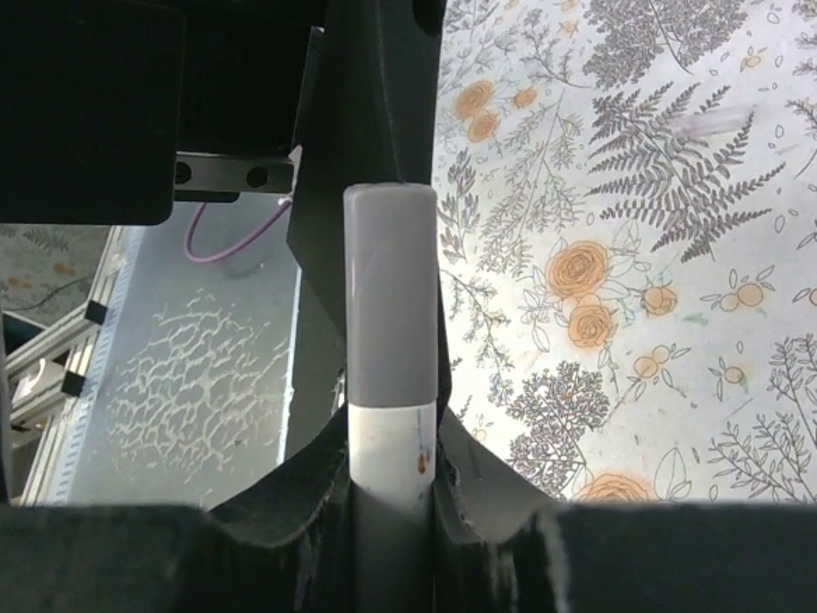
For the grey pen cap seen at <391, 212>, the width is 1.3 cm.
